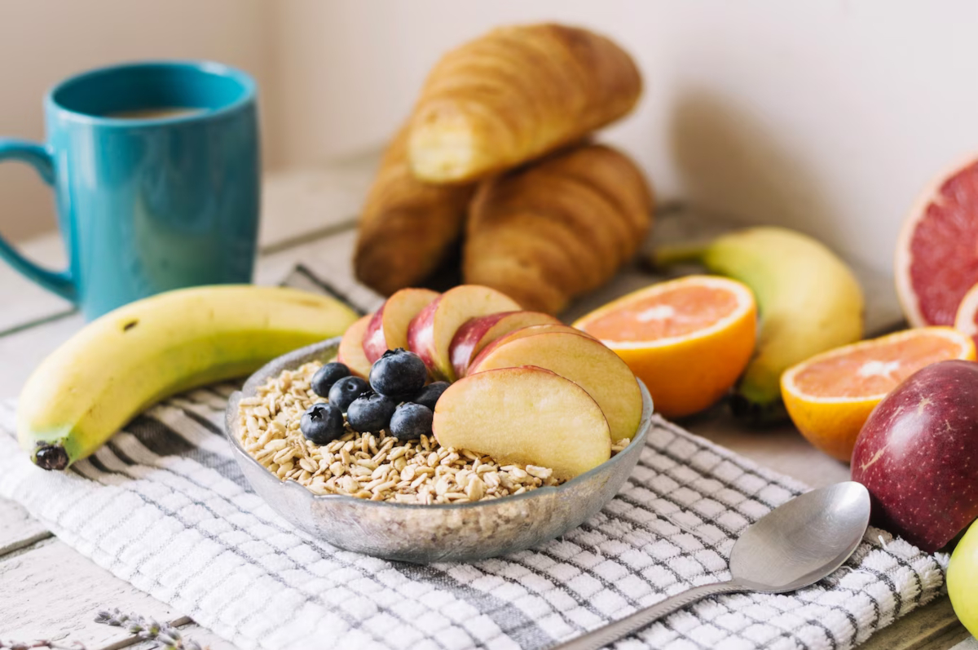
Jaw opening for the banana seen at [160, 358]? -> 4.0 cm
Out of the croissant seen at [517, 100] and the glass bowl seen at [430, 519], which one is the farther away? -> the croissant
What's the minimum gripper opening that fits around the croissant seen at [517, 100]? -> 6.2 cm
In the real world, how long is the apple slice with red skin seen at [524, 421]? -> 6.0 cm
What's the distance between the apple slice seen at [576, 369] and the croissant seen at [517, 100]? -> 21.1 cm
